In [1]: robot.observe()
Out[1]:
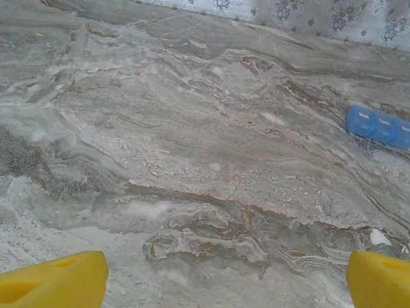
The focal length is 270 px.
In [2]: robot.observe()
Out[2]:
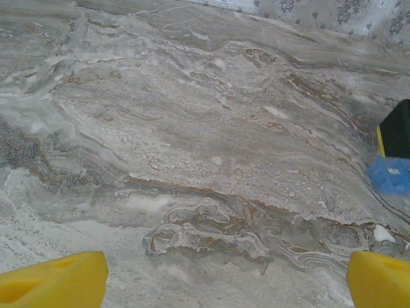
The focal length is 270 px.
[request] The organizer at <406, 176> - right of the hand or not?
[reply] Yes.
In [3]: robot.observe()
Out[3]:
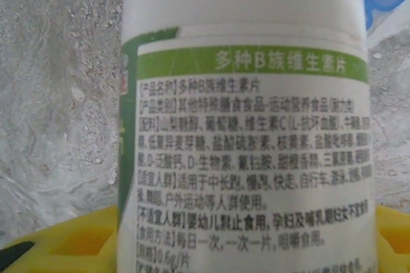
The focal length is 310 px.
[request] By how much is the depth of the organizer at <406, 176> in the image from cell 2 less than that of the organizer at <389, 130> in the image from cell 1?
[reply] 0.058 m.
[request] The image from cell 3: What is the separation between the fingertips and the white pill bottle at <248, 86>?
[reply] About 0.059 m.
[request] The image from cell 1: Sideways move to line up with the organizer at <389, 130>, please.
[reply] 0.209 m to the right.
